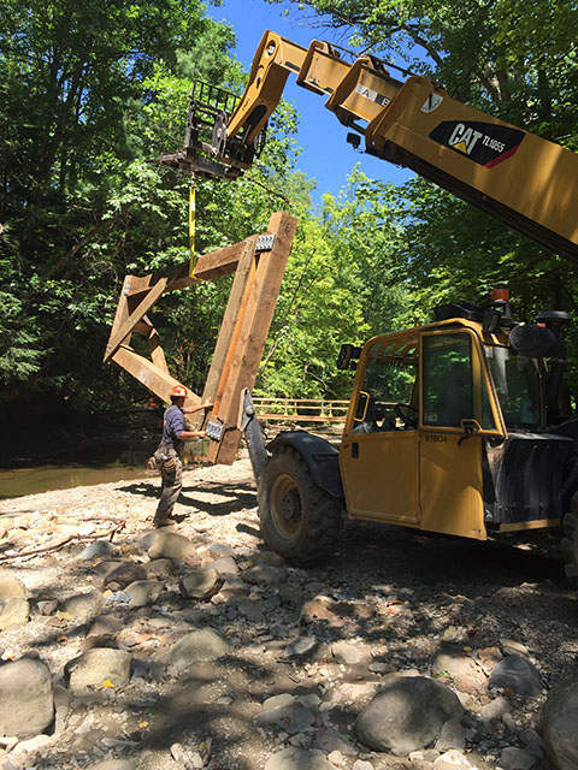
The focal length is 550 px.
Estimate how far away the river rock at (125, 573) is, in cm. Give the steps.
Edge pixels: (103, 584), (143, 567)
Real size ≈ 40.6 cm
Size in pixels = sqrt((143 - 103)^2 + (584 - 567)^2) = 43 px
Distance from the camera = focal length * real size / size in pixels = 550 * 40.6 / 43 = 519.3 cm
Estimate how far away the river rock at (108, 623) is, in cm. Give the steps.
Edge pixels: (89, 626), (124, 624)
Real size ≈ 26.0 cm
Size in pixels = sqrt((124 - 89)^2 + (626 - 624)^2) = 35 px
Distance from the camera = focal length * real size / size in pixels = 550 * 26.0 / 35 = 408.6 cm
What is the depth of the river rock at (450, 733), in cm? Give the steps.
Edge pixels: (449, 720), (449, 750)
Real size ≈ 15.3 cm
Size in pixels = 750 - 720 = 30 px
Distance from the camera = focal length * real size / size in pixels = 550 * 15.3 / 30 = 280.5 cm
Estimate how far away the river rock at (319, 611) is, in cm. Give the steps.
Edge pixels: (299, 617), (340, 617)
Real size ≈ 33.3 cm
Size in pixels = 340 - 299 = 41 px
Distance from the camera = focal length * real size / size in pixels = 550 * 33.3 / 41 = 446.7 cm
